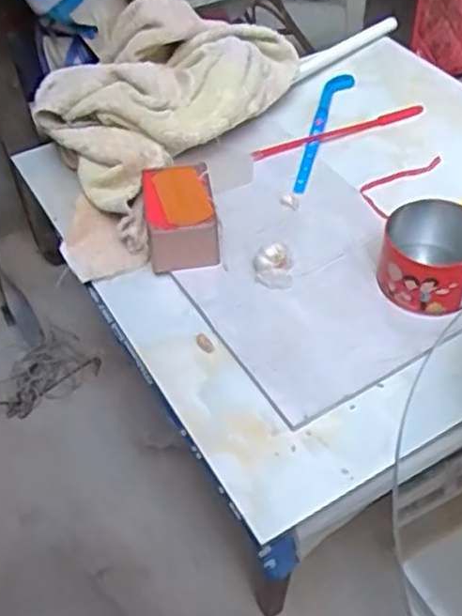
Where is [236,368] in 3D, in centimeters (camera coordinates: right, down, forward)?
(0.6, 7.3, 86.1)

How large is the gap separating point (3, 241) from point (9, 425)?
0.492 m

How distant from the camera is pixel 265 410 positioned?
818 millimetres

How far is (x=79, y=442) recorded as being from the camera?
4.548 ft

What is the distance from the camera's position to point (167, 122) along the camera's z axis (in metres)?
1.115

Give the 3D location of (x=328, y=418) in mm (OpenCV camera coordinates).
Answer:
(113, 128, 826)

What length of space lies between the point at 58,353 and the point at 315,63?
77.8 cm

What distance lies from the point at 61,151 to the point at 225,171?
0.884 ft

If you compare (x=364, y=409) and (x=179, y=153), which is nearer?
(x=364, y=409)

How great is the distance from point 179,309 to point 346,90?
61.3 cm

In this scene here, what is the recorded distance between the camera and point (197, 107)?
1.141 meters

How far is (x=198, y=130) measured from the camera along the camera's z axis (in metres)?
1.120

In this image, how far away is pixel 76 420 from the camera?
141.5 cm

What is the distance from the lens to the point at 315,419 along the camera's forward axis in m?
0.826

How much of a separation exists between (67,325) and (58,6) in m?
0.693

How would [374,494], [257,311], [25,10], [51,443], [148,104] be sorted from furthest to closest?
1. [51,443]
2. [25,10]
3. [148,104]
4. [257,311]
5. [374,494]

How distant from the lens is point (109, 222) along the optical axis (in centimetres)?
104.1

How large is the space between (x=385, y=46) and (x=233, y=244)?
26.86 inches

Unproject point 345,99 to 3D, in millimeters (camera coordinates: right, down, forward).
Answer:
(212, -387, 1290)

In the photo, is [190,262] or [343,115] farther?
[343,115]

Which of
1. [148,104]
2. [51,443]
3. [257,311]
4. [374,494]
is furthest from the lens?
[51,443]

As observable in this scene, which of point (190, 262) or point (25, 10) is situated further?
point (25, 10)

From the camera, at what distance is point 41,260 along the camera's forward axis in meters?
1.634
